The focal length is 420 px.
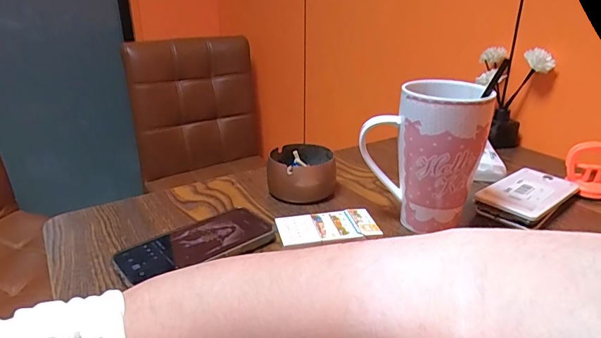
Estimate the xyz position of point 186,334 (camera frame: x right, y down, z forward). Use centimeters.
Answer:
(-5.1, 7.5, 19.0)

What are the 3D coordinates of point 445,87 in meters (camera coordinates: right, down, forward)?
(0.157, -0.088, 0.454)

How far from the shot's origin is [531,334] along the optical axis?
0.308ft

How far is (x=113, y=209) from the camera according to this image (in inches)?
19.96

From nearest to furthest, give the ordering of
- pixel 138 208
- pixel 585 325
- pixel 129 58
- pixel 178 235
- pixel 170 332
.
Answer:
pixel 585 325 → pixel 170 332 → pixel 178 235 → pixel 138 208 → pixel 129 58

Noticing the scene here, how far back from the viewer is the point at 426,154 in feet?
1.34

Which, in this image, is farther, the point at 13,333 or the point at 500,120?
the point at 500,120

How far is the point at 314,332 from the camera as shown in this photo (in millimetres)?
135

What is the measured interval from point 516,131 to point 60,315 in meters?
0.70

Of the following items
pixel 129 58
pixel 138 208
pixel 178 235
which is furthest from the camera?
pixel 129 58

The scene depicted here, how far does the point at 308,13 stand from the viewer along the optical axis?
3.771 ft

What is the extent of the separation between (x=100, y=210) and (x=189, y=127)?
3.076 ft

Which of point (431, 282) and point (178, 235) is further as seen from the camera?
point (178, 235)

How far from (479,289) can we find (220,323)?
0.366 ft

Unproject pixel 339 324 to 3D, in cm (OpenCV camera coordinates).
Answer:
(1.2, 4.7, 12.6)

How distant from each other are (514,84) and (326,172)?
1.342ft

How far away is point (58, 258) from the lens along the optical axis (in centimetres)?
41.1

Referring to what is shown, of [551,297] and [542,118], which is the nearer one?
[551,297]

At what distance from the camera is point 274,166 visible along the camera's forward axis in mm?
511

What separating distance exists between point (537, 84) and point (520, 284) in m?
0.67

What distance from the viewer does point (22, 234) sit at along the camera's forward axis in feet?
3.41

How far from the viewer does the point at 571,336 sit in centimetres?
9.1

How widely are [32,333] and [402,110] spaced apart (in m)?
0.35
